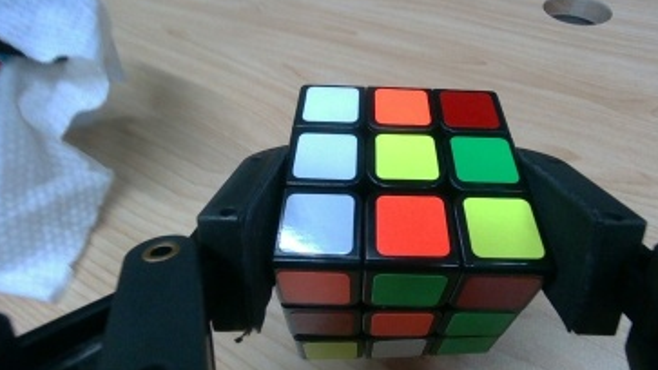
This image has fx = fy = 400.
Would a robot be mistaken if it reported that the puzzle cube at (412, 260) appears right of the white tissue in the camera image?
no
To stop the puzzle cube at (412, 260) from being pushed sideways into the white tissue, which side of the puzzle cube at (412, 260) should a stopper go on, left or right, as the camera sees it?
left
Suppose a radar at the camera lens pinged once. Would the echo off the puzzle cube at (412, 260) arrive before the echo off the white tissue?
yes
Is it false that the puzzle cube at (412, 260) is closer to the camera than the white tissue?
no
